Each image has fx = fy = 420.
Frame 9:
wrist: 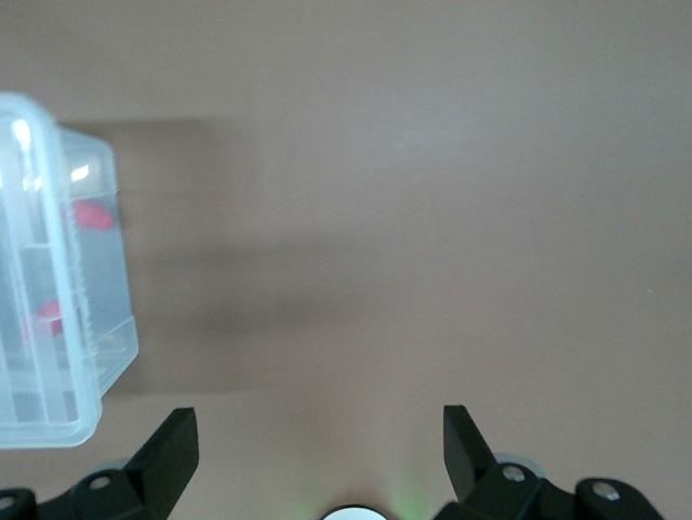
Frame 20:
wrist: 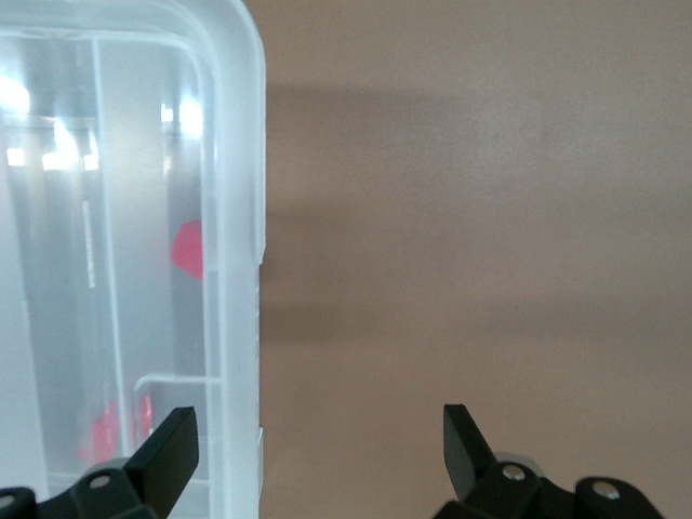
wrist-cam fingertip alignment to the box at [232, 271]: 3.7 cm to the left, 5.4 cm up
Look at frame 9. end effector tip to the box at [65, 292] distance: 40.8 cm
